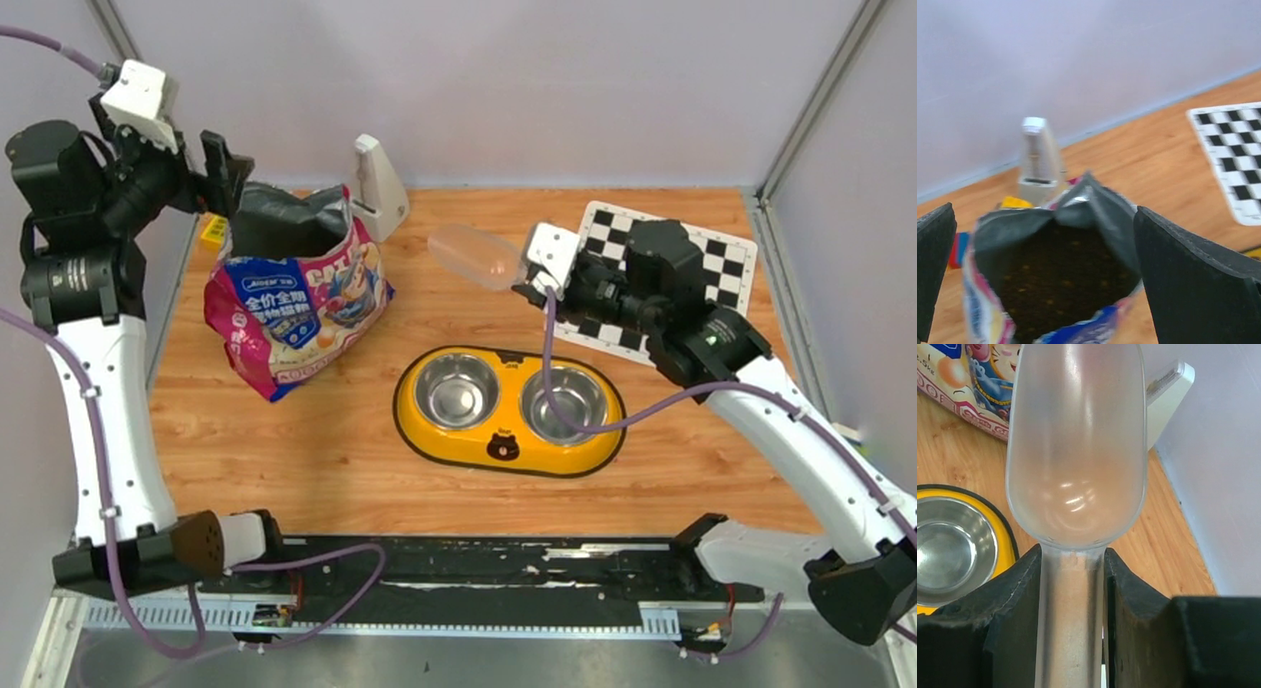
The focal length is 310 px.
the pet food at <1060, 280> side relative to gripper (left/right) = Right
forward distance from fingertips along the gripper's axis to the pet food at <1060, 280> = 10 cm
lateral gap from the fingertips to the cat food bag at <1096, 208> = 6 cm to the right
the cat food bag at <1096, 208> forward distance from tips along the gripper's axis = 13 cm
